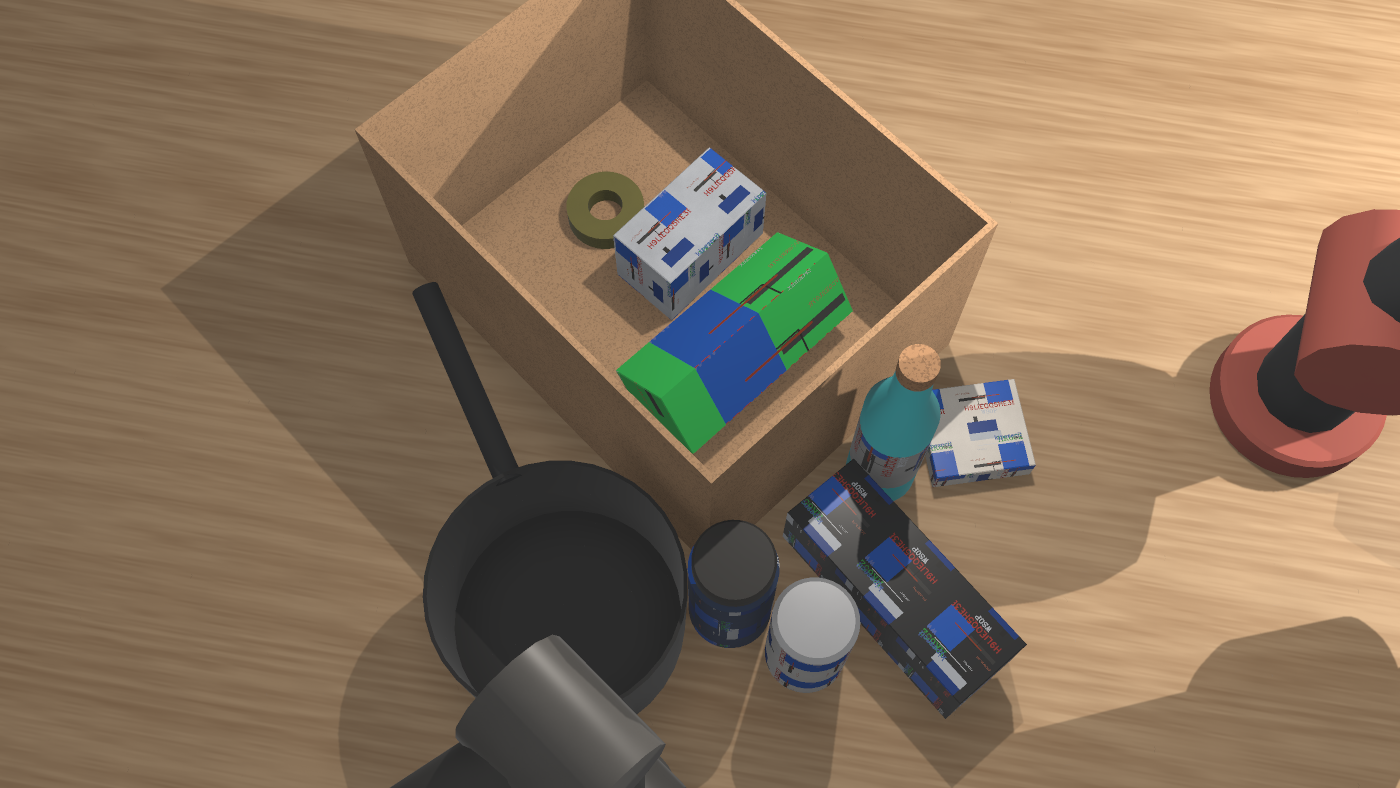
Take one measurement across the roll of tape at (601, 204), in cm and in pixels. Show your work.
Real size ≈ 7.4 cm
Endpoints: (578, 237), (623, 176)
Apparent size = √((623 - 578)² + (237 - 176)²) = 76 px
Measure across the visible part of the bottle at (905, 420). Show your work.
Real size ≈ 5.8 cm
Endpoints: (864, 403), (934, 433)
Apparent size = √((934 - 864)² + (433 - 403)²) = 76 px
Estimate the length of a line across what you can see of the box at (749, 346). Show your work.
Real size ≈ 9.5 cm
Endpoints: (704, 295), (777, 377)
Apparent size = √((777 - 704)² + (377 - 295)²) = 110 px
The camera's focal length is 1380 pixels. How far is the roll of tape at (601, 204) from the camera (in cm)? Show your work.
Depth = focal length · real size / apparent size = 1380 · 7.4 / 76 = 134.4 cm
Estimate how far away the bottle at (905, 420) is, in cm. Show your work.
Depth = focal length · real size / apparent size = 1380 · 5.8 / 76 = 105.3 cm
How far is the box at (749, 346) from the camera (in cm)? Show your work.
Depth = focal length · real size / apparent size = 1380 · 9.5 / 110 = 119.2 cm
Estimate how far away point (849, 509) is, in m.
1.114
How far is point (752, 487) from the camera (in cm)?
106.9
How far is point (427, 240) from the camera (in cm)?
114.5
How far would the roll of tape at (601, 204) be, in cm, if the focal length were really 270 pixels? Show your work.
Depth = focal length · real size / apparent size = 270 · 7.4 / 76 = 26.3 cm
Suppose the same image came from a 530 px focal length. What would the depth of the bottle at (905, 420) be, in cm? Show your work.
Depth = focal length · real size / apparent size = 530 · 5.8 / 76 = 40.4 cm
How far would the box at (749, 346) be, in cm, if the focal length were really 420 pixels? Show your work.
Depth = focal length · real size / apparent size = 420 · 9.5 / 110 = 36.3 cm
